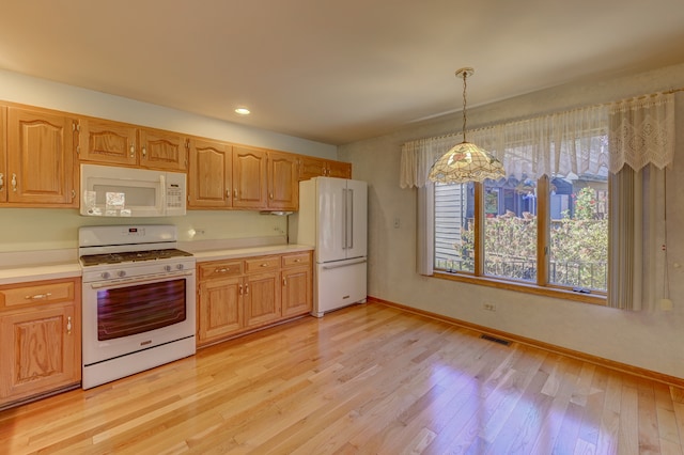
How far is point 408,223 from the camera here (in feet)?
13.8

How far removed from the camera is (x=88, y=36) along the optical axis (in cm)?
197

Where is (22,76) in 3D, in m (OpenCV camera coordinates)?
(-2.60, -1.23, 2.50)

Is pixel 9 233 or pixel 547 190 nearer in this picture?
pixel 9 233

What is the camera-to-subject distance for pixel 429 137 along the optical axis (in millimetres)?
3922

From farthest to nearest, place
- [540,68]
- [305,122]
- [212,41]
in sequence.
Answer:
1. [305,122]
2. [540,68]
3. [212,41]

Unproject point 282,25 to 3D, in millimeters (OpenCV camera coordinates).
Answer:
(-360, -1230, 1861)

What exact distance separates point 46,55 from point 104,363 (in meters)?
2.34

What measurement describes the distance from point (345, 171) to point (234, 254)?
2.29m

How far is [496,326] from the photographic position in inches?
133

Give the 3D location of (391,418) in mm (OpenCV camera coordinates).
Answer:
(330, 1267, 2035)

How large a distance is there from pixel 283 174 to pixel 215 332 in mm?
2034

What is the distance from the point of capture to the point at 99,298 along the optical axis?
242cm

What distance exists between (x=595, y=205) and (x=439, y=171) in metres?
1.73

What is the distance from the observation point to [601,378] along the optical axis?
2.51m

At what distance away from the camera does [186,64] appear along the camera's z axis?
234 cm

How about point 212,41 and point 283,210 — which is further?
point 283,210

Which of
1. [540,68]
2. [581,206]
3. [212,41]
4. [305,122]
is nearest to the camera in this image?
[212,41]

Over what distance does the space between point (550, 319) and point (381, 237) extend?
2265 millimetres

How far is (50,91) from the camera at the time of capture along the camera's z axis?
2.62 m

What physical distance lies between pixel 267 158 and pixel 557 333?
12.0 ft

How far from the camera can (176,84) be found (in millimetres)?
2691

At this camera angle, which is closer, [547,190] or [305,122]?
[547,190]
